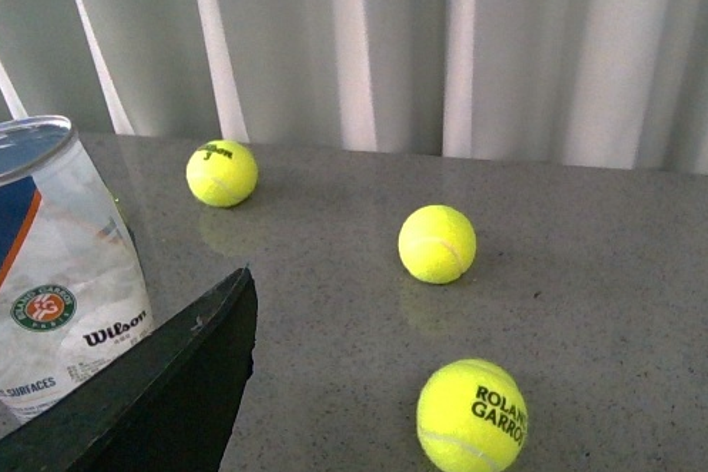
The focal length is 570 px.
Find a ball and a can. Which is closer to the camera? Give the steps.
Ball: at (473, 418), depth ≈ 31.8 cm
Can: at (64, 300), depth ≈ 28.0 cm
Comparison: 28.0 < 31.8
Closer: can
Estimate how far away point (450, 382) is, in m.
0.33
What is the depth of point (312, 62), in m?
0.70
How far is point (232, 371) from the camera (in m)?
0.09
